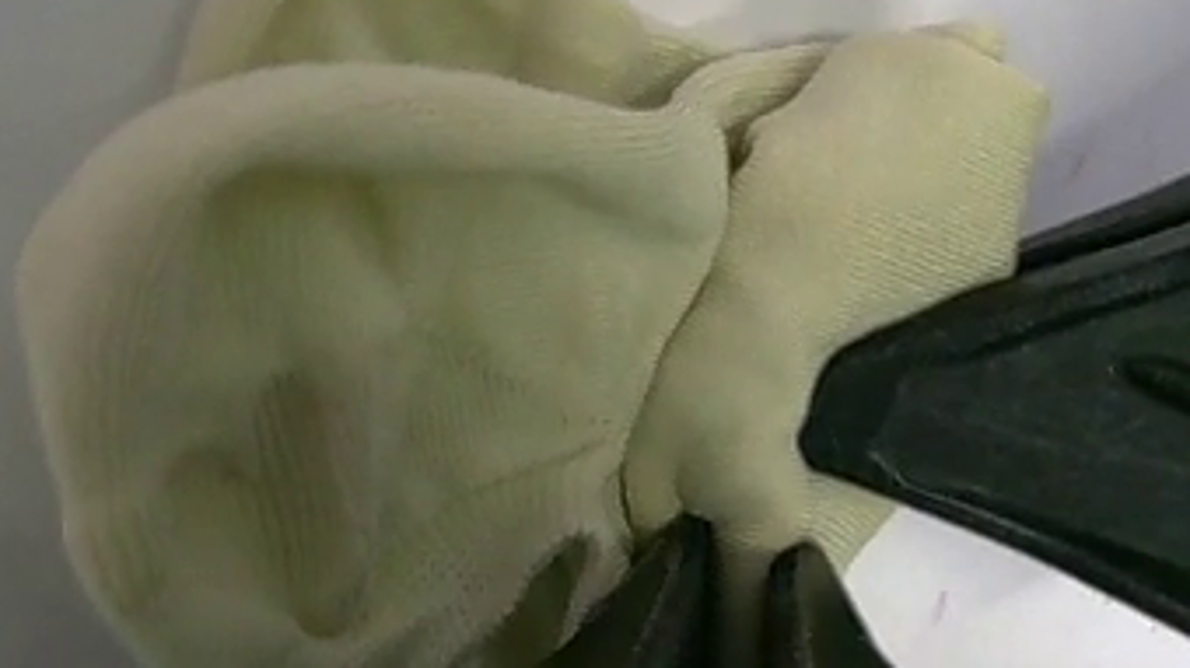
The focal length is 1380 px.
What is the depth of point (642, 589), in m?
0.124
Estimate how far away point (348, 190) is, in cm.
11.6
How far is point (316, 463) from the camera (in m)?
0.122
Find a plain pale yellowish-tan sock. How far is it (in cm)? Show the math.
Pixel: (474, 274)
Endpoints: (26, 254), (795, 455)
Span in pixels = √((795 − 26)² + (455 − 254)²) = 795 px
Physical span ≈ 7.5 cm
Depth = focal length × physical span / span in pixels = 1380 × 7.5 / 795 = 13.0 cm
